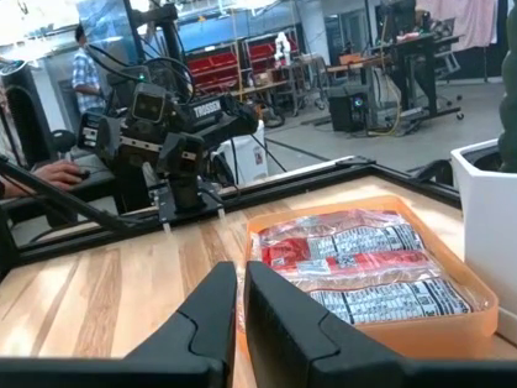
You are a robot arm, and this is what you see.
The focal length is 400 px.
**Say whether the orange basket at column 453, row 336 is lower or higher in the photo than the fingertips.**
lower

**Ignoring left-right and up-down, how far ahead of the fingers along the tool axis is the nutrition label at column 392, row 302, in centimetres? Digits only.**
16.0

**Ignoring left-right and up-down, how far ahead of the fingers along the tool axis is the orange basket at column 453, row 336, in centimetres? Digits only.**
13.1

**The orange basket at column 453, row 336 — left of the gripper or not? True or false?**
false

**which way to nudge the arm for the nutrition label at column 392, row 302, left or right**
right

